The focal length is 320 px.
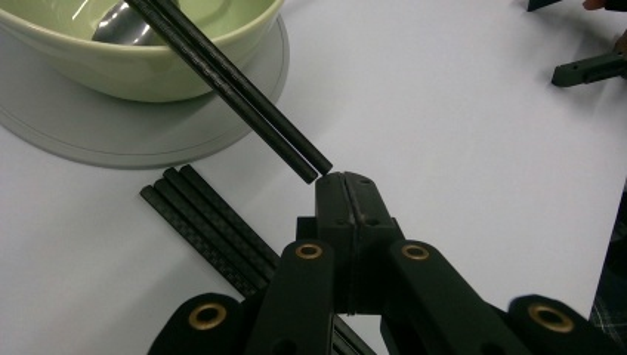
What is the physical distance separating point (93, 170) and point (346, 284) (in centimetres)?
13.2

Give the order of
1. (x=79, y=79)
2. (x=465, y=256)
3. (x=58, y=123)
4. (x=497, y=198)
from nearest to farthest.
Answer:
(x=79, y=79) → (x=58, y=123) → (x=465, y=256) → (x=497, y=198)

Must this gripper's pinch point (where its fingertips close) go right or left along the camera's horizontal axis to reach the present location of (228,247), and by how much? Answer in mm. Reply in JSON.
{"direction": "left", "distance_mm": 49}

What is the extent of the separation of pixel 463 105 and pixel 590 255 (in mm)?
129

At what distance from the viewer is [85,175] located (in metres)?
0.14

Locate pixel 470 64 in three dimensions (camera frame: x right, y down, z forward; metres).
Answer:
(0.122, -0.088, 0.247)

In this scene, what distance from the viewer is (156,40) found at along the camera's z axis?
143 millimetres

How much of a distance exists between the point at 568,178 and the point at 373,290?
0.23 m

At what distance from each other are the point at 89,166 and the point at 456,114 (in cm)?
22.0

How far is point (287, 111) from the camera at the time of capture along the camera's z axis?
0.607 feet

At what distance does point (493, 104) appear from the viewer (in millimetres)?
238

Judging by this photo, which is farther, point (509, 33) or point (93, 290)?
point (509, 33)

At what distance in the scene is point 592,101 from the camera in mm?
269

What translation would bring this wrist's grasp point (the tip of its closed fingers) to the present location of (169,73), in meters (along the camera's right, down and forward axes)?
(-0.062, -0.045, 0.002)

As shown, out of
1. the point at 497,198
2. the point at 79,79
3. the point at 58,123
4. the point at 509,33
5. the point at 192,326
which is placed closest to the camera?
the point at 192,326

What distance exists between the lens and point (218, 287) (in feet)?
0.47

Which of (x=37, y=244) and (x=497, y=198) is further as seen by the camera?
(x=497, y=198)

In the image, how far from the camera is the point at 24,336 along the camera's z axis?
12.1cm

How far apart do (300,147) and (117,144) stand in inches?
4.27

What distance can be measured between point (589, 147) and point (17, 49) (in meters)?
0.37

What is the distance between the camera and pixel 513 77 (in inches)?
10.03

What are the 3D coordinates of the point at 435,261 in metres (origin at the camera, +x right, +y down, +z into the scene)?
(0.026, 0.018, 0.068)

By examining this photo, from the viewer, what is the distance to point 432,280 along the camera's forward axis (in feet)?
0.20

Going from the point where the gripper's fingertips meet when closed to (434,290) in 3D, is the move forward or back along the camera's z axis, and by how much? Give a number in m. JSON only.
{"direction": "back", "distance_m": 0.054}

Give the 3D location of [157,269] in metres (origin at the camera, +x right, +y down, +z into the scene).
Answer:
(-0.069, 0.040, 0.140)

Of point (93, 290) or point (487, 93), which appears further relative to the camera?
point (487, 93)

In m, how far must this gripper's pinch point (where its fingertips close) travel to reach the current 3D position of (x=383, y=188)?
0.08
